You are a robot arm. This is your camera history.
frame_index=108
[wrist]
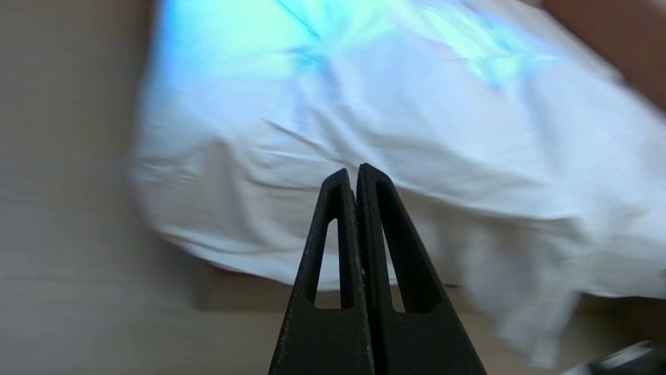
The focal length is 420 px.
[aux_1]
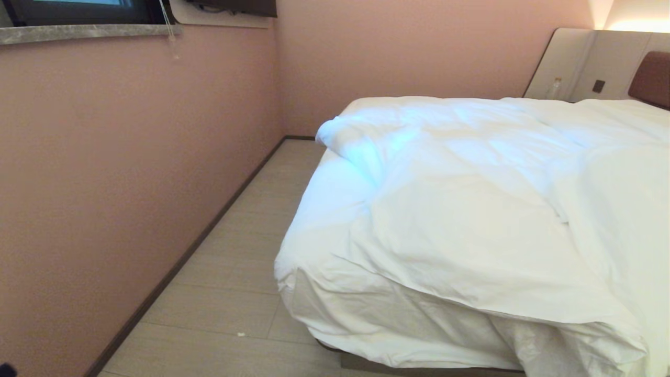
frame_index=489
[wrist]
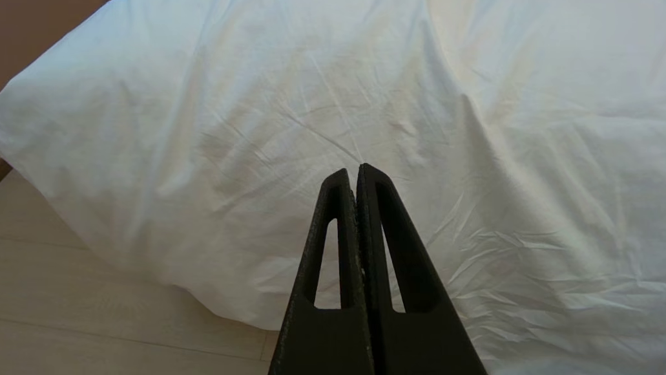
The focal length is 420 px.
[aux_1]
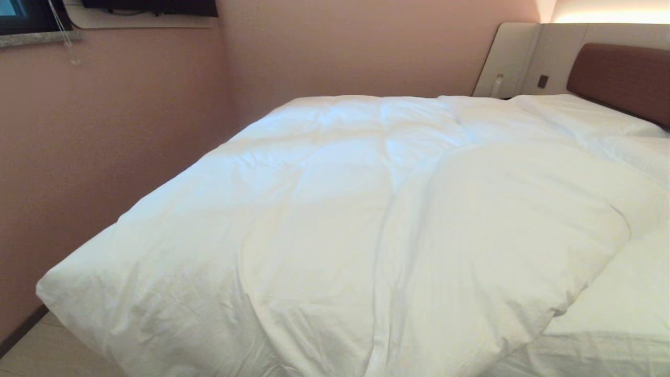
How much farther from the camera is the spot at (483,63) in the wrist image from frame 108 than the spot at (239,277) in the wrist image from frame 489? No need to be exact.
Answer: 25 inches
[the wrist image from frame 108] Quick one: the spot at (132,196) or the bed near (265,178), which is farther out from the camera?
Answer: the spot at (132,196)
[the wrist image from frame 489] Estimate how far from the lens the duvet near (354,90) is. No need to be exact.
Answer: 18 inches
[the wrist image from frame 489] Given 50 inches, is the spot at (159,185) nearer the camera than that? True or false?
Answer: true
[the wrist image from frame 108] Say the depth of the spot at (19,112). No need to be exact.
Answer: 43 inches
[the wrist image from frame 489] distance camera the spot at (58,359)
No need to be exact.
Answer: 32 inches
